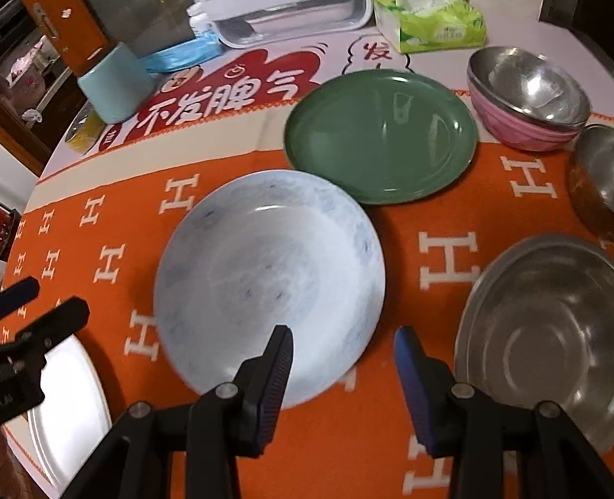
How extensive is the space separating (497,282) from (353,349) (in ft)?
0.315

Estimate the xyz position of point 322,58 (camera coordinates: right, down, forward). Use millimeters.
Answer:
(14, -259, 351)

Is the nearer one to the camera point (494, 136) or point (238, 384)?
point (238, 384)

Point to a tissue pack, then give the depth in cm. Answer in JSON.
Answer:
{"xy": [431, 23], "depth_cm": 27.1}

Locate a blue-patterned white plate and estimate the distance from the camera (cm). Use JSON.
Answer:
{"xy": [268, 285], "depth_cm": 22.9}

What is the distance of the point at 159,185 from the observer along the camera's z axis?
0.322 m

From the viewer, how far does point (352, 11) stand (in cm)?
34.2

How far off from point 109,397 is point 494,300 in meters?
0.347

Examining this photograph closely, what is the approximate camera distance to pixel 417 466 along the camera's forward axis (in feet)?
0.511

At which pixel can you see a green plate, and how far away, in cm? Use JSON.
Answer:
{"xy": [382, 136], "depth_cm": 26.2}

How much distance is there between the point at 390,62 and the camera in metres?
0.319

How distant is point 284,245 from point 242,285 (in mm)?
46

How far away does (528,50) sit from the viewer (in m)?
0.285

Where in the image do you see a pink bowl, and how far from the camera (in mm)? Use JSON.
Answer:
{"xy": [530, 96], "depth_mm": 206}

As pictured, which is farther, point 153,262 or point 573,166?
point 153,262

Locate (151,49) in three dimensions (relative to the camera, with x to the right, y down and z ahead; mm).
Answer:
(-404, -493, 558)

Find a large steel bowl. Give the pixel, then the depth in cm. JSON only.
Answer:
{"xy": [554, 334], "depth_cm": 15.6}

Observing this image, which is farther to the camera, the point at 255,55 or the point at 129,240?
the point at 255,55

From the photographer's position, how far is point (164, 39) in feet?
1.780

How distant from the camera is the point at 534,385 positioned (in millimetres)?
151

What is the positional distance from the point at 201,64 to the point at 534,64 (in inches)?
19.57

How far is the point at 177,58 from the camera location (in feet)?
1.391
